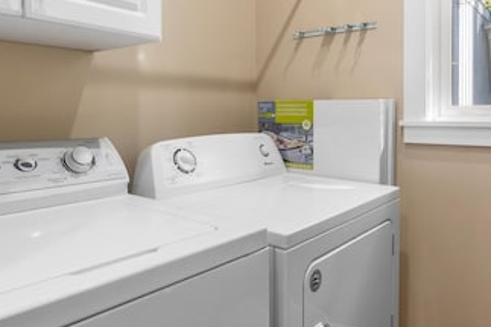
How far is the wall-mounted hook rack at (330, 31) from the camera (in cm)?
192.7
